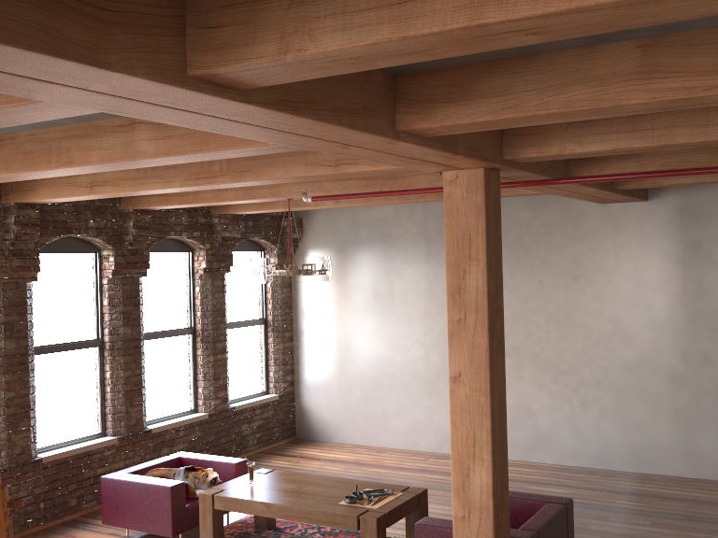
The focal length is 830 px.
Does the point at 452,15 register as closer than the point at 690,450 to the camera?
Yes

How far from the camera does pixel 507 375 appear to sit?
33.4 ft

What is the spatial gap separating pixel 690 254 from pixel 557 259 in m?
1.49

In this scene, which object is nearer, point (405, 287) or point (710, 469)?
point (710, 469)

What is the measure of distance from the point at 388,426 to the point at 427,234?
8.55 feet

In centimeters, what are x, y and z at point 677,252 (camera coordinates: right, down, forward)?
(353, -18, 914)

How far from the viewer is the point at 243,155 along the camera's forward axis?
4727 millimetres

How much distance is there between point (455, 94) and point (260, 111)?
1.07 m

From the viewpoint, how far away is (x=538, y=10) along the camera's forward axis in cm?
211

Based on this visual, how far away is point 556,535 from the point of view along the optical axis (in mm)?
6087

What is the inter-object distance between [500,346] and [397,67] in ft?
7.70

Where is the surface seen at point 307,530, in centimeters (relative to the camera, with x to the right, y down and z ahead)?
(-48, 242, 770)

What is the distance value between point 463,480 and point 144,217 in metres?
5.06

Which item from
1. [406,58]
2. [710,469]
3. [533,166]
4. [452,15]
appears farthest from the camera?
[710,469]

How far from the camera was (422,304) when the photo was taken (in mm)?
10740

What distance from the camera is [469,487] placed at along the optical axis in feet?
17.7

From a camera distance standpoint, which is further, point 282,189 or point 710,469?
point 710,469

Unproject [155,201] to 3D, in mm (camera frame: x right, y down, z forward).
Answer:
(-2129, -710, 8699)

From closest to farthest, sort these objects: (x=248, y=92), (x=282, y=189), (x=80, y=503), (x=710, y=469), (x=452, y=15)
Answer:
1. (x=452, y=15)
2. (x=248, y=92)
3. (x=282, y=189)
4. (x=80, y=503)
5. (x=710, y=469)

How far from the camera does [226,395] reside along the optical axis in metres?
10.5

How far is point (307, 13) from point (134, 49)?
54cm

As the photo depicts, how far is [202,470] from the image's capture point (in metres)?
7.75

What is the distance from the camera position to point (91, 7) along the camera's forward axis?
7.76 feet
